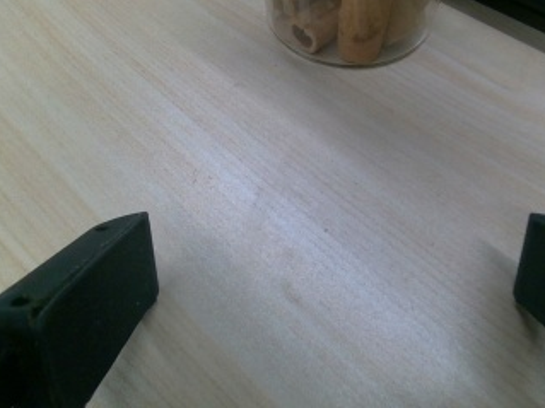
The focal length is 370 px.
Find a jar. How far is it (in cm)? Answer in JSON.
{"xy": [344, 31], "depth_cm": 12.1}
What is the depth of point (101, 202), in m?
0.108
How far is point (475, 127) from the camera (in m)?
0.121
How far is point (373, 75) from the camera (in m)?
0.131
